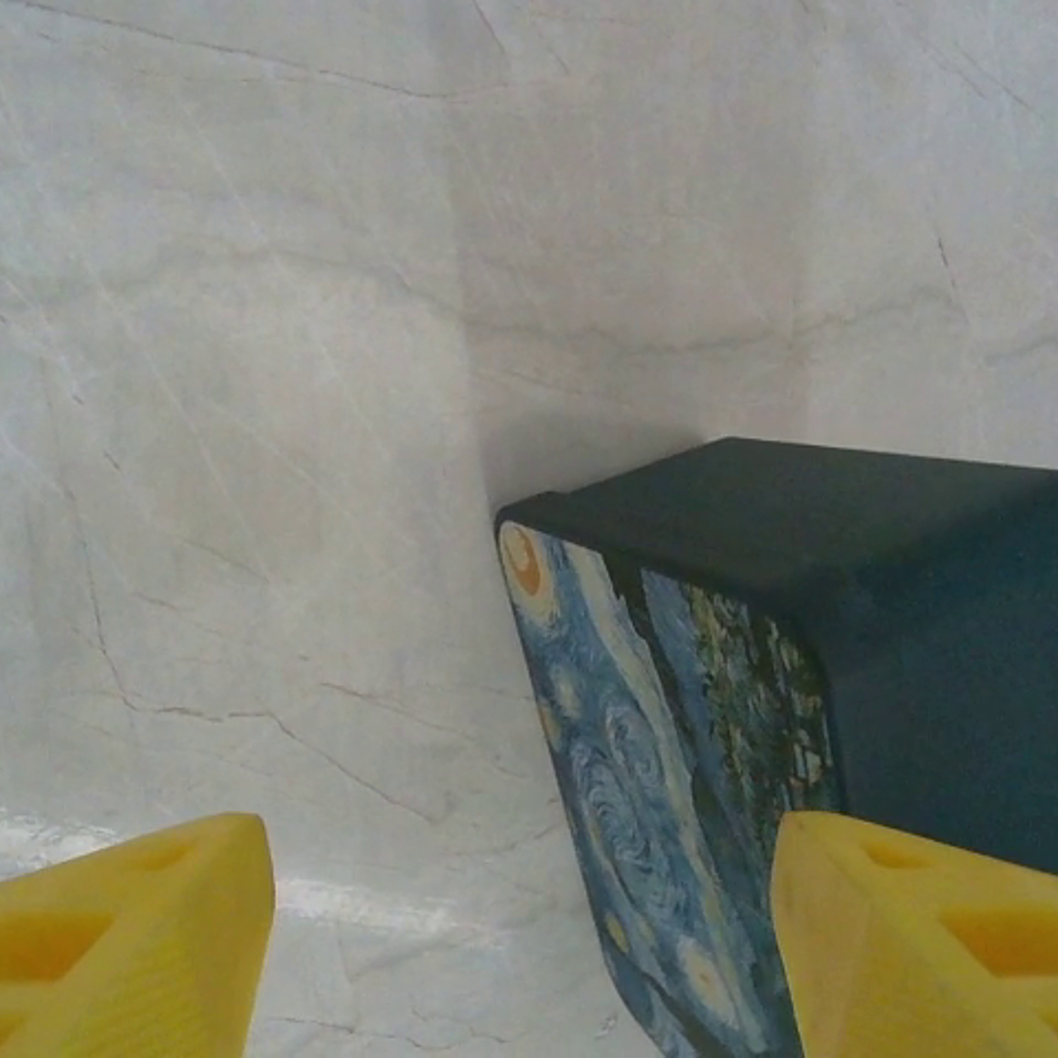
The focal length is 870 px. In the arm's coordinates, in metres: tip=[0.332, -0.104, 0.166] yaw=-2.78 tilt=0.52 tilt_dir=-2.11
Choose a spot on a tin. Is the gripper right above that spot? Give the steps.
Tin: at (706, 728)
Where the gripper would land: (290, 595)
Error right in the picture ≈ 0.060 m
Error up in the picture ≈ -0.012 m
Picture right, in the arm's axes = (cos(yaw), sin(yaw)) = (cos(-2.78), sin(-2.78)) = (-0.935, -0.354)
Picture up, in the arm's axes = (-sin(yaw), cos(yaw)) = (0.354, -0.935)
Move = error right × picture right + error up × picture up = 0.060 × (-0.935, -0.354) + (-0.012) × (0.354, -0.935) = (-0.060, -0.010) m
Target = tip + move = (0.332, -0.104) + (-0.060, -0.010) = (0.272, -0.114) m
Distance to move = √((-0.060)² + (-0.010)²) = 0.061 m
Lined up (within 0.02 m)? 0.061 ≥ 0.02, so no
